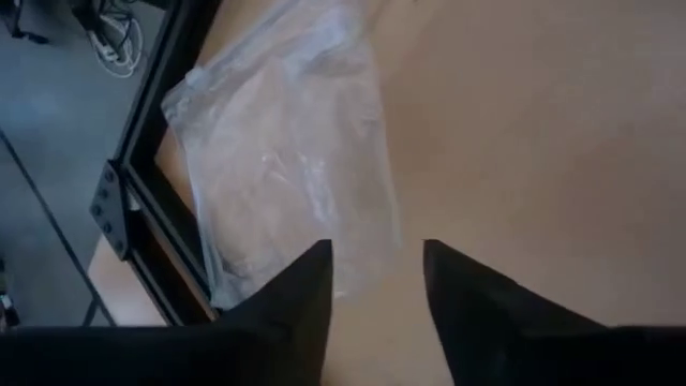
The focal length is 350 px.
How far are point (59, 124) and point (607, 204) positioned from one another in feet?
8.919

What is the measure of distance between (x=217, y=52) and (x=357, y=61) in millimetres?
111

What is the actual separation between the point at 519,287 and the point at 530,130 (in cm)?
10.2

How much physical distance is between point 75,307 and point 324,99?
2.836 metres

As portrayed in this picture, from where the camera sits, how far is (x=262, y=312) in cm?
6.2

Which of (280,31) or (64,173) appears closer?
(280,31)

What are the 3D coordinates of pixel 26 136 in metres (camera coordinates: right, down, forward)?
(-2.173, -0.405, 2.341)

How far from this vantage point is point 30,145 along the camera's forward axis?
2.329 m

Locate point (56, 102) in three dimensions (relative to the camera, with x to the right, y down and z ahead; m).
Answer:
(-1.745, -0.566, 2.074)

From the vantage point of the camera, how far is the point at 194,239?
10.31 inches

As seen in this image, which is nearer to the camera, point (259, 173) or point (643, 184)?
point (643, 184)

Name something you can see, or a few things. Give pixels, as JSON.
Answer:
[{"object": "clear plastic bag", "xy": [289, 161]}]

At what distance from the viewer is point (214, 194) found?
0.838 ft

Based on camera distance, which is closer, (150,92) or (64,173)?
(150,92)

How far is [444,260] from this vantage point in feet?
0.290

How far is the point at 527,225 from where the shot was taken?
0.512 feet

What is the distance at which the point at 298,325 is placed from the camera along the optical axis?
0.207ft

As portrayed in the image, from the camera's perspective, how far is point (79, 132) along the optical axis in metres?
1.981
